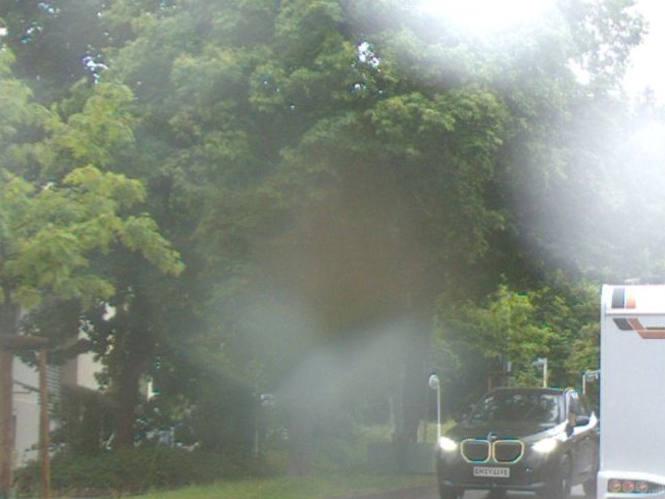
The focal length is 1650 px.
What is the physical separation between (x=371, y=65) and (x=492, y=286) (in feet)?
40.2

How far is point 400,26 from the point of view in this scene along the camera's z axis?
79.5 ft

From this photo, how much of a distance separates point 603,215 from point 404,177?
9882mm

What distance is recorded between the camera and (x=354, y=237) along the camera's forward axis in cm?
2644

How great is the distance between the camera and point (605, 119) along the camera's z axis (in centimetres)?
3136

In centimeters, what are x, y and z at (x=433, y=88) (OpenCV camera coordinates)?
(144, -217, 2349)

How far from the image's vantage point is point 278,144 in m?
25.6

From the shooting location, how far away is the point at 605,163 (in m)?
31.3

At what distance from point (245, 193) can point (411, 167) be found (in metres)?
2.46

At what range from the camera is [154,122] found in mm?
25650

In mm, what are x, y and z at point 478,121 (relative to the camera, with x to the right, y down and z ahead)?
(2039, -1688, 23074)

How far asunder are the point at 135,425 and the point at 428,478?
817 cm

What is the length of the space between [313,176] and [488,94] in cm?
272

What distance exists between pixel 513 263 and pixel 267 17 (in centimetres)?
1127

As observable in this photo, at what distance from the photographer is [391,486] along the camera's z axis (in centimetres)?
2523

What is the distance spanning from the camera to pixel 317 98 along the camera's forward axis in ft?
86.4

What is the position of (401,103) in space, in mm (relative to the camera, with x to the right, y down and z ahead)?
(955, -1911, 22981)

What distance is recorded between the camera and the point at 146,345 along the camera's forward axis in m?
33.7
